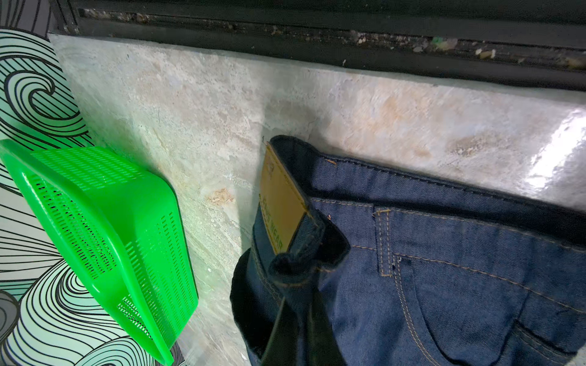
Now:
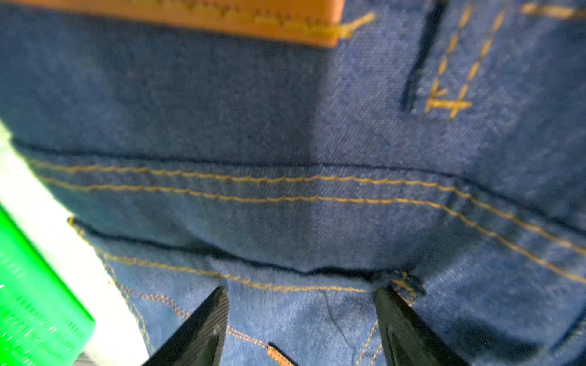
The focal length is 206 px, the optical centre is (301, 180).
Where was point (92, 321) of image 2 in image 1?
[198, 296]
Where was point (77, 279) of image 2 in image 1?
[208, 271]
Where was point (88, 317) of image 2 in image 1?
[197, 293]
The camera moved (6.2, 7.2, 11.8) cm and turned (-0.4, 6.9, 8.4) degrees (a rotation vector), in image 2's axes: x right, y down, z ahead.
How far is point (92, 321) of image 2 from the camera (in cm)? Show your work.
Match in image 1: (198, 296)
Lens distortion: small, but non-square pixels can throw off triangulation
Depth by eye ~ 28.9 cm
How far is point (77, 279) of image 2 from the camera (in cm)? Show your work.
Match in image 1: (208, 271)
Lens distortion: small, but non-square pixels can throw off triangulation
Depth by eye ~ 22.5 cm
